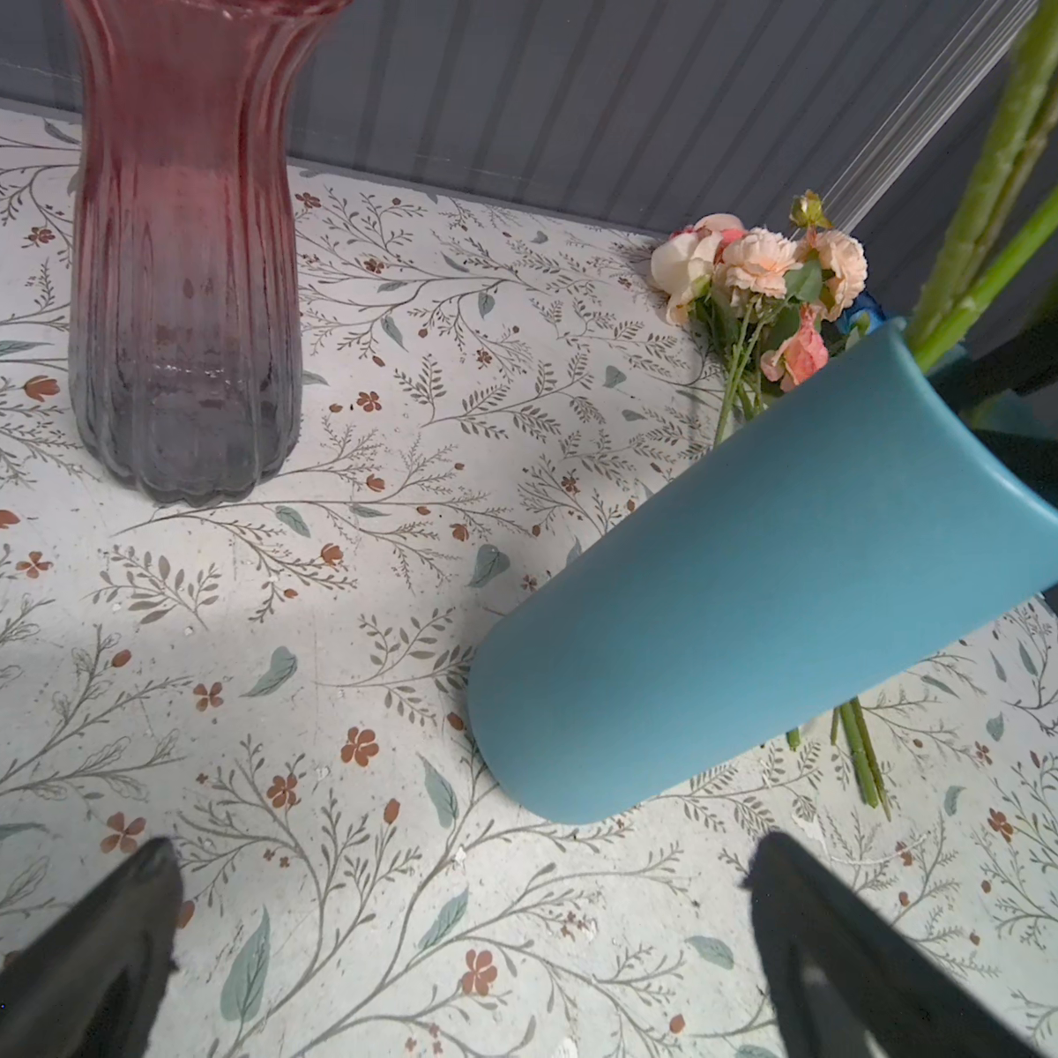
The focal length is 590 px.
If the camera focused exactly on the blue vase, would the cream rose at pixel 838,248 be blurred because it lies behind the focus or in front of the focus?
behind the focus
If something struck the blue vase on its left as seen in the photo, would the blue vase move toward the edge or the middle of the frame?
the edge
